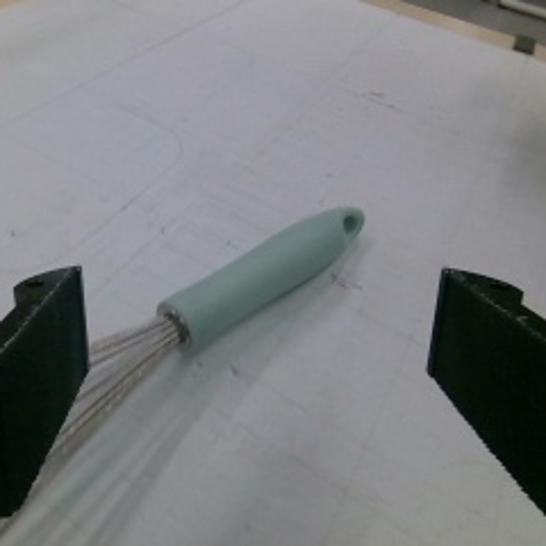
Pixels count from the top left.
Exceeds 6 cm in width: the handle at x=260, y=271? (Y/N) N
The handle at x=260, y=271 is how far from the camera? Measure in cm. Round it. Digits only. 21
